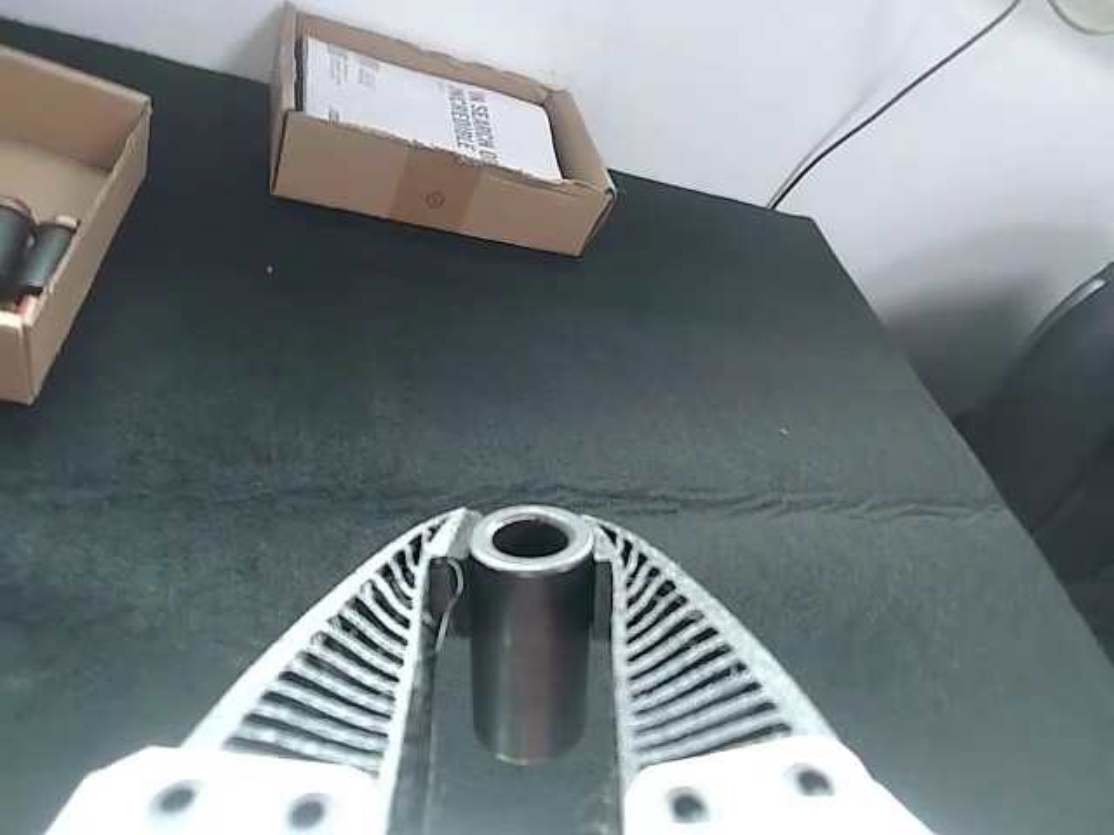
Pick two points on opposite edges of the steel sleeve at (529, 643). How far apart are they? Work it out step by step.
Real size: about 4.1 cm
Edge pixels: (529, 507), (529, 762)
Size in pixels = 762 - 507 = 255 px
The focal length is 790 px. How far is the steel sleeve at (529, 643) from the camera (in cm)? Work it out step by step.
Depth = focal length * real size / size in pixels = 790 * 4.1 / 255 = 12.7 cm
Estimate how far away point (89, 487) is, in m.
0.285
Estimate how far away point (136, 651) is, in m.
0.256
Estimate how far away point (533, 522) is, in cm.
12.8
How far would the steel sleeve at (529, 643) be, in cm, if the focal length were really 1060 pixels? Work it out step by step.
Depth = focal length * real size / size in pixels = 1060 * 4.1 / 255 = 17.0 cm
